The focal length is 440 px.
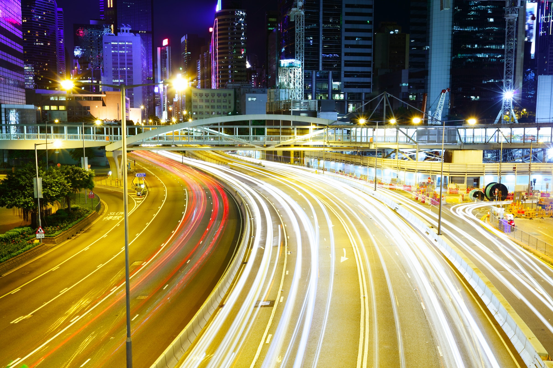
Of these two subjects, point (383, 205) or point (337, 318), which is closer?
point (337, 318)

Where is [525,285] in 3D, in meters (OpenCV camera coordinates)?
(13.86, 5.67, 24.30)

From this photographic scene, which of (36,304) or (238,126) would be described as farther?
(238,126)

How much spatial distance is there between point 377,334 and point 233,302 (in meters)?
7.53

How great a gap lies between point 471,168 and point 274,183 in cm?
2792

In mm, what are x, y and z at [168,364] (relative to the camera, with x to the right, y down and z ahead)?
(-3999, 6671, 16141)

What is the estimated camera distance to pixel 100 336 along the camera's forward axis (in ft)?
64.0

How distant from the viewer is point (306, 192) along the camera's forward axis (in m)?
57.8

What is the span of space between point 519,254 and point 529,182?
94.8 feet

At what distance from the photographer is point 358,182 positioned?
211 ft

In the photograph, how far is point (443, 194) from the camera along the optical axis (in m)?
57.1

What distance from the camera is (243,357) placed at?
1703cm

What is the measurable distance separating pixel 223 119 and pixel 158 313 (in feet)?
129

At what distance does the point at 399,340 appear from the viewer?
18062 mm

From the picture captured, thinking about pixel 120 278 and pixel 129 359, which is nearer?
pixel 129 359

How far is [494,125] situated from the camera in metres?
67.6

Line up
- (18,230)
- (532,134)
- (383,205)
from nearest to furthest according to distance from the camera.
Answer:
(18,230) → (383,205) → (532,134)

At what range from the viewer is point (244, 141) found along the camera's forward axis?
57.8 m

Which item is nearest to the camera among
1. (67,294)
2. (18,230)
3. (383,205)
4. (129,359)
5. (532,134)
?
(129,359)

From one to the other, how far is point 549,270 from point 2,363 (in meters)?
29.5

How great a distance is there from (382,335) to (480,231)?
881 inches

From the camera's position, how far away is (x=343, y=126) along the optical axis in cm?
7131

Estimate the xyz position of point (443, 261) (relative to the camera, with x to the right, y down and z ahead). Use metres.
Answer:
(10.93, 5.09, 28.62)
